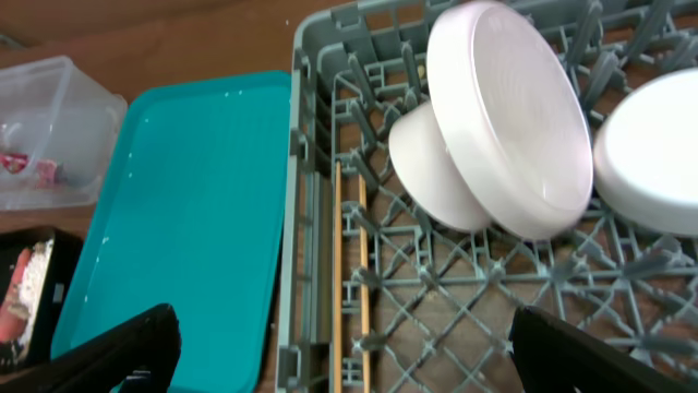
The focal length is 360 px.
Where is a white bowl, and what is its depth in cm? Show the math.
Position in the image: (646, 156)
Edge pixels: (646, 84), (646, 226)
Size in the image = 226 - 84 = 142 px
True size: about 10.2 cm
Distance from the camera = focal length * true size / size in the image = 360 * 10.2 / 142 = 25.9 cm
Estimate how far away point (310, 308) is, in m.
0.309
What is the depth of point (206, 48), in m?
0.570
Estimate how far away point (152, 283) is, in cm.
44.6
